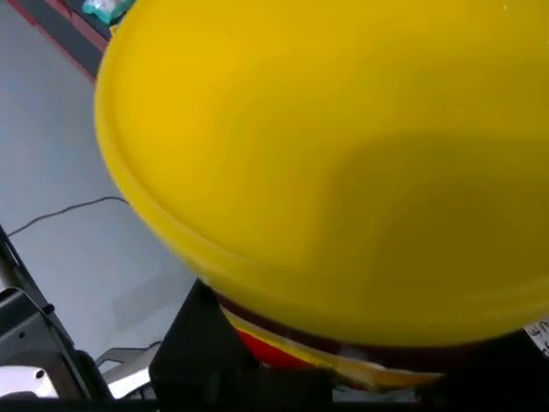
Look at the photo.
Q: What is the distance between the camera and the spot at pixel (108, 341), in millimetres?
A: 1236 mm
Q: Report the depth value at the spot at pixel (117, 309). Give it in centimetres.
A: 127.4 cm
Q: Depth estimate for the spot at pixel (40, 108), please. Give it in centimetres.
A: 170.0 cm
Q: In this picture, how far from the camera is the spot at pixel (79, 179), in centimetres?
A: 151.5 cm
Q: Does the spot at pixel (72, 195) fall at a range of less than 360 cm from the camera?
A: yes
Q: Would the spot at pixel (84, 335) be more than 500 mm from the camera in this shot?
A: yes
